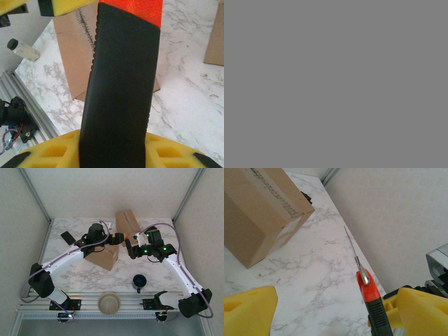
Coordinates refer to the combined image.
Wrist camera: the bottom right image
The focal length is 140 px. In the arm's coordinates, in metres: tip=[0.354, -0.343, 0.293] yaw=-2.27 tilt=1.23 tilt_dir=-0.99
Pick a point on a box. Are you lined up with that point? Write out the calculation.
Box: at (257, 206)
Spot straight below the gripper: (249, 326)
Error right in the image ≈ -0.074 m (as if seen from straight overhead; perspective puts the point's pixel right of the landing spot)
Error up in the image ≈ 0.150 m
Image right, in the arm's axes = (cos(yaw), sin(yaw)) = (cos(-2.27), sin(-2.27)) = (-0.644, -0.765)
Image up, in the arm's axes = (-sin(yaw), cos(yaw)) = (0.765, -0.644)
Move = error right × image right + error up × image up = -0.074 × (-0.644, -0.765) + 0.150 × (0.765, -0.644) = (0.162, -0.040) m
Goal = tip + move = (0.354, -0.343) + (0.162, -0.040) = (0.516, -0.383) m
Length of the move = √(0.162² + (-0.040)²) = 0.167 m
Lined up (within 0.02 m)? 0.167 ≥ 0.02, so no
